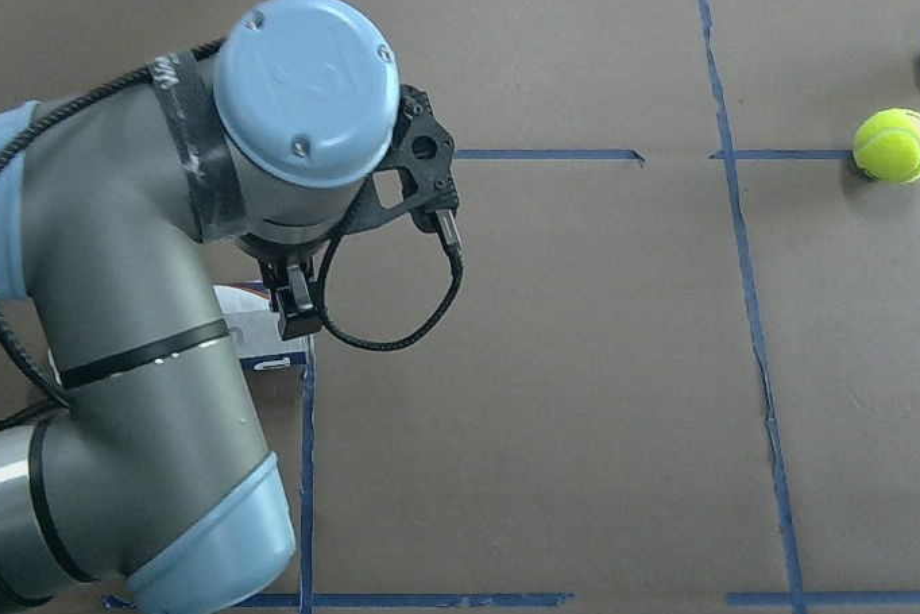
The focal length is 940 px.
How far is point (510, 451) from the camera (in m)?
0.796
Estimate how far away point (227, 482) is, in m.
0.382
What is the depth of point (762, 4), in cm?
96.2
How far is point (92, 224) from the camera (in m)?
0.377
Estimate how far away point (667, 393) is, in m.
0.821
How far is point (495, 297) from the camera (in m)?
0.849
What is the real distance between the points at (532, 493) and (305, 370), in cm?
21.7
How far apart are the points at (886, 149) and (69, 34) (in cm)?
77.7
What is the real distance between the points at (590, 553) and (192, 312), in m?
0.513
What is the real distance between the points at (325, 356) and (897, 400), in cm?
49.8
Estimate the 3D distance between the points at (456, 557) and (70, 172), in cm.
51.9
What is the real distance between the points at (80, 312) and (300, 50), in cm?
13.7
